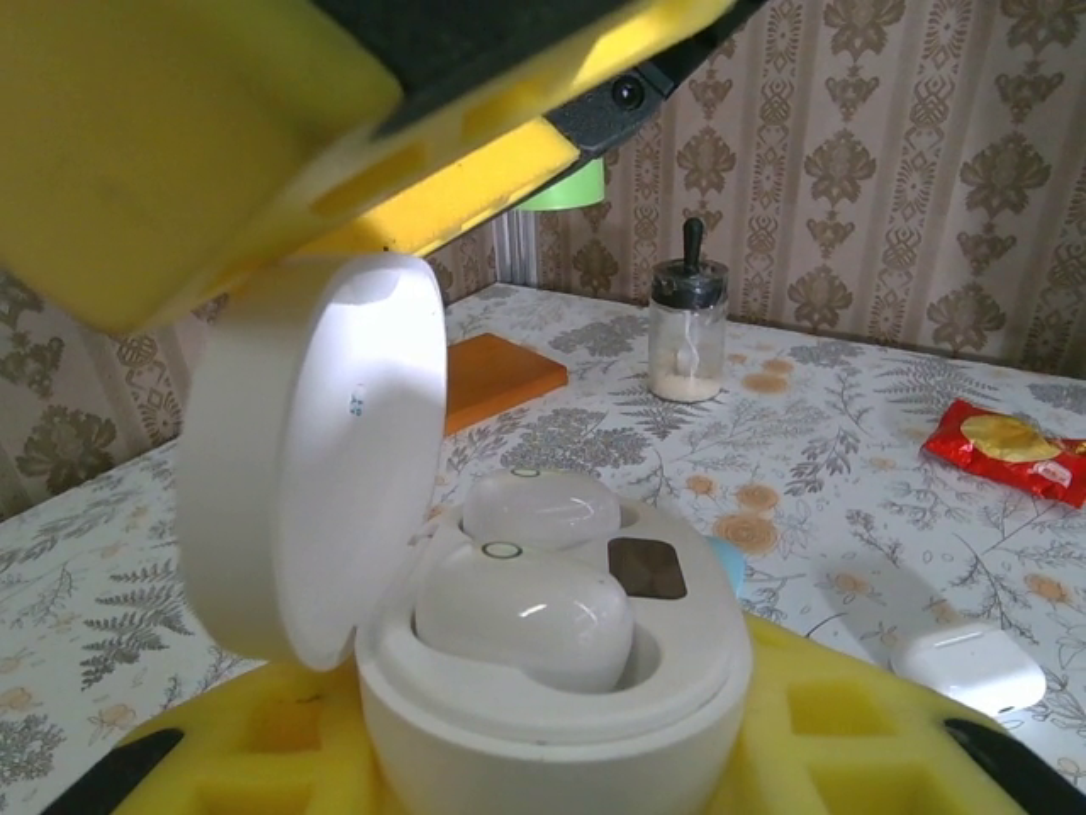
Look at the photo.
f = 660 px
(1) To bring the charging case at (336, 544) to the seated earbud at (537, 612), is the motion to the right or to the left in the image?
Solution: right
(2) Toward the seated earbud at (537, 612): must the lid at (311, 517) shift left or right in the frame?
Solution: right
